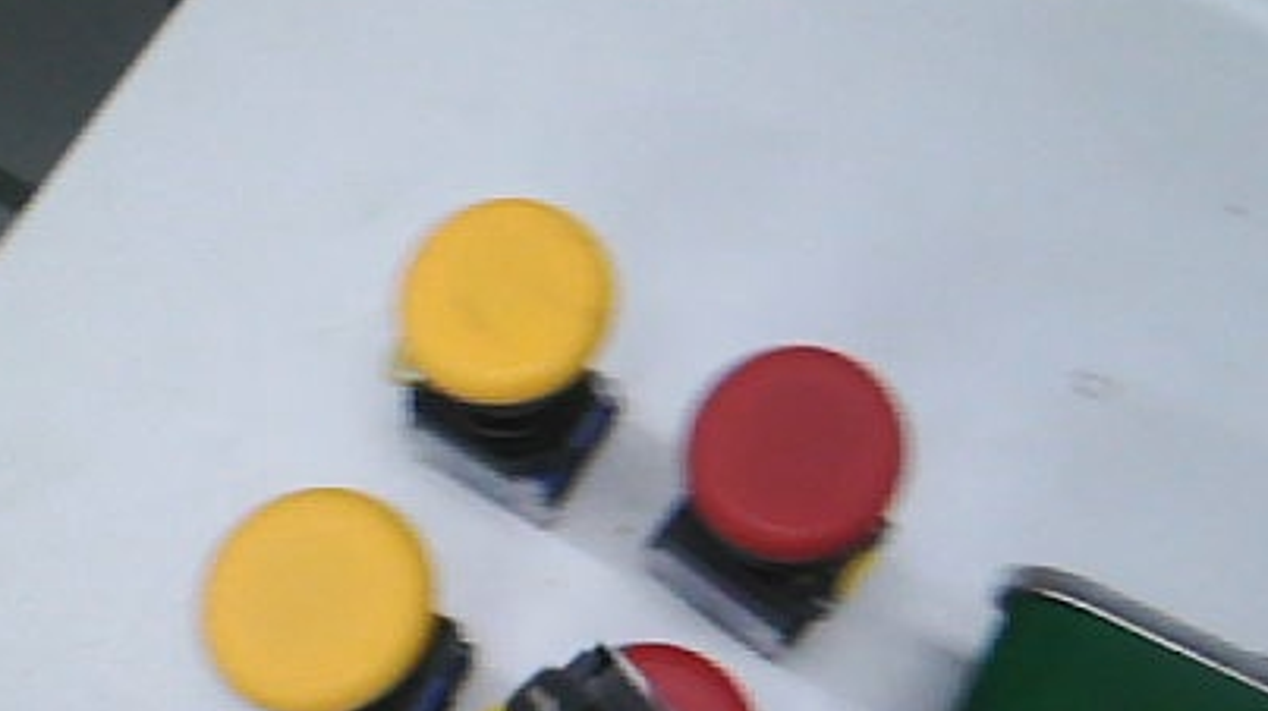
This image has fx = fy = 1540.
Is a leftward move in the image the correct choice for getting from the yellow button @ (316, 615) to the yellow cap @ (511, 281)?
no

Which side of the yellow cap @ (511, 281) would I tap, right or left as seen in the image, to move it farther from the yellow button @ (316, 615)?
left

